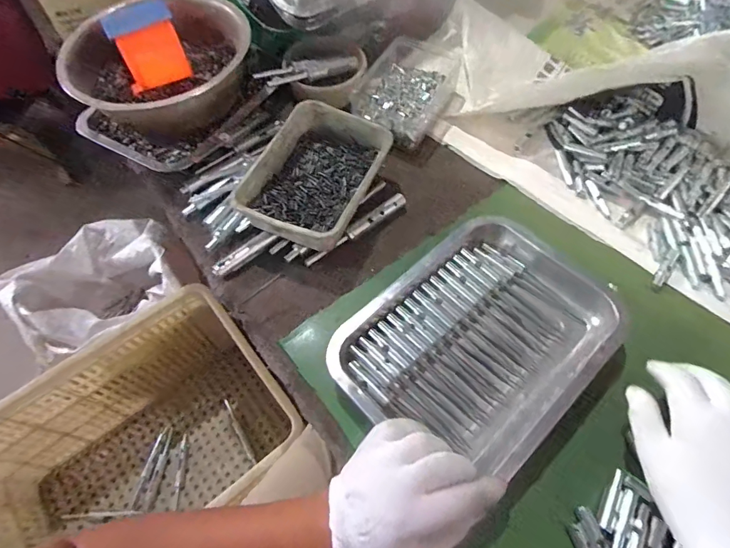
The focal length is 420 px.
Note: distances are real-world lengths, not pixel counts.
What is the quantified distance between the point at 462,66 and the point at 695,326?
434 mm

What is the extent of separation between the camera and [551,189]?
20.68 inches

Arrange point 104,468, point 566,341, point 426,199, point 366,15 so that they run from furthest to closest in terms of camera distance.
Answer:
point 104,468 → point 366,15 → point 426,199 → point 566,341

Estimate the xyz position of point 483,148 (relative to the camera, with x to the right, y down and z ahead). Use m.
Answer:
(0.157, -0.166, 0.564)

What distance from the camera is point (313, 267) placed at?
476mm

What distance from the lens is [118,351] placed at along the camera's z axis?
789 millimetres

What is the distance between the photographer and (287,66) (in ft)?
1.877

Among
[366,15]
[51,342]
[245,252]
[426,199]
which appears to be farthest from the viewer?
[51,342]

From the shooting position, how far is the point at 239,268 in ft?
1.551

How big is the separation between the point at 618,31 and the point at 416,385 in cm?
66.8

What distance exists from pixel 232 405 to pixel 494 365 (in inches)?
28.99

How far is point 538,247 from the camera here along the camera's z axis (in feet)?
1.495

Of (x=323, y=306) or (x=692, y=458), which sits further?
(x=323, y=306)

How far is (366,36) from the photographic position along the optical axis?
667mm

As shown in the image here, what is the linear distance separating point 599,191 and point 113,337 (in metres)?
0.805

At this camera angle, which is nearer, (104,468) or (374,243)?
(374,243)

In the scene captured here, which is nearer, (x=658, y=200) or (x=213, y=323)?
(x=658, y=200)

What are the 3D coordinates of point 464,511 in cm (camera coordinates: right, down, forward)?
(7.4, 17.5, 31.2)

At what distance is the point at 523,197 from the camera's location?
0.519 m

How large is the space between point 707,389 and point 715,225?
10.24 inches

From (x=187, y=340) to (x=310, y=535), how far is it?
664 millimetres

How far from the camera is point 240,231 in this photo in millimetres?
497

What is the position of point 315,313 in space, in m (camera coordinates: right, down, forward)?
(-0.053, 0.042, 0.452)
